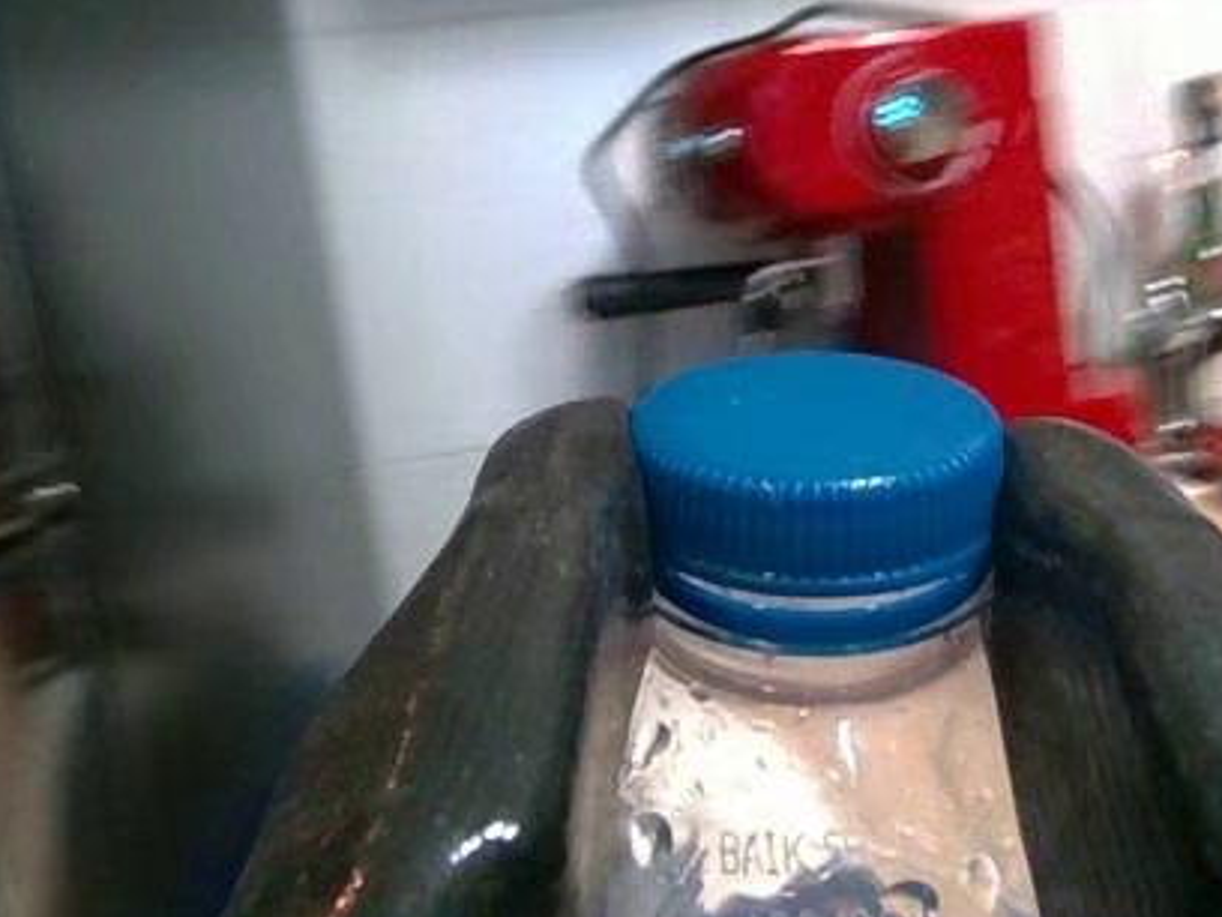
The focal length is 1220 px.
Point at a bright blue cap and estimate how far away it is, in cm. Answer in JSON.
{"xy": [819, 483], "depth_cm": 8.2}
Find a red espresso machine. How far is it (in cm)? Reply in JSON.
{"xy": [888, 133], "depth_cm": 61.3}
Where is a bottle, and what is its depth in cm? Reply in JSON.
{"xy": [1220, 304], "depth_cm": 77.1}
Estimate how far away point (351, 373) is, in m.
0.807
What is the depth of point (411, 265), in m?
0.812
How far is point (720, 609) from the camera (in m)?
0.086
